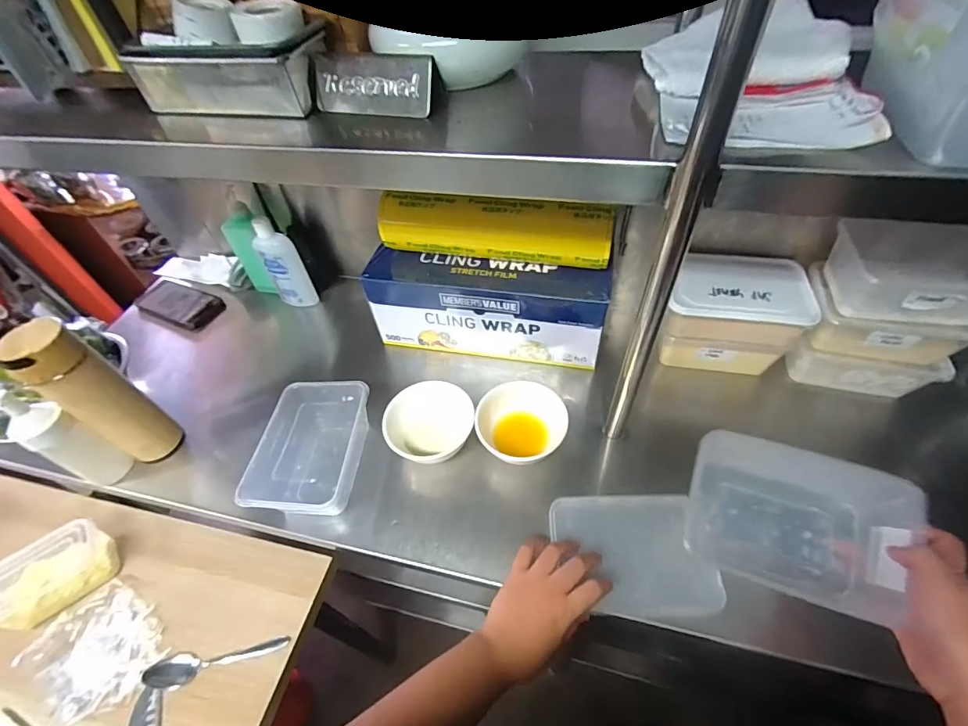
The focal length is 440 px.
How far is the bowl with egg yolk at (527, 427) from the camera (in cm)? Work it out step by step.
Edges: (474, 422), (569, 422)
True size across the line of sight ≈ 12.6 cm
Apparent size = 569 − 474 = 95 px
Depth = focal length × true size ÷ apparent size = 440 × 12.6 ÷ 95 = 58.4 cm
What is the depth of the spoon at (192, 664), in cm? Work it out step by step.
Edges: (147, 687), (283, 636)
True size across the line of sight ≈ 19.4 cm
Apparent size = √((283 − 147)² + (687 − 636)²) = 145 px
Depth = focal length × true size ÷ apparent size = 440 × 19.4 ÷ 145 = 58.9 cm
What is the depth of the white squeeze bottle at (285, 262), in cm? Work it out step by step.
Edges: (256, 217), (306, 307)
True size across the line of sight ≈ 17.7 cm
Apparent size = √((306 − 256)² + (307 − 217)²) = 103 px
Depth = focal length × true size ÷ apparent size = 440 × 17.7 ÷ 103 = 75.6 cm
